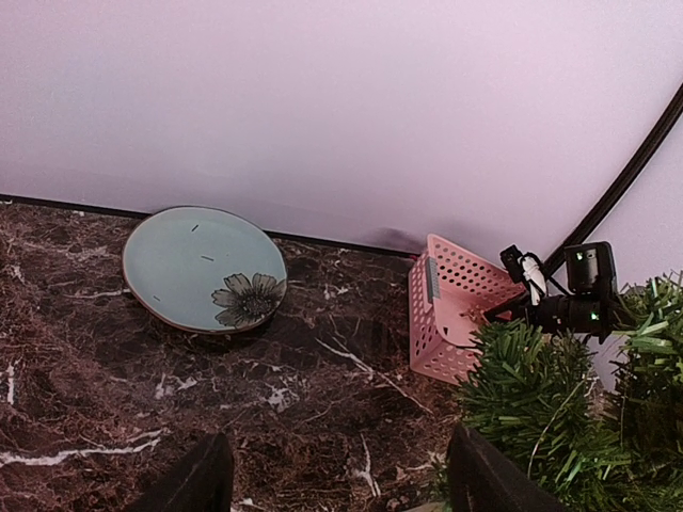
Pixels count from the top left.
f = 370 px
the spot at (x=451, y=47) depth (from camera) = 0.410 meters
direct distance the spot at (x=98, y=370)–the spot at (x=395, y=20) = 0.496 meters
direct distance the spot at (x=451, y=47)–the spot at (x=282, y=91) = 0.231 meters
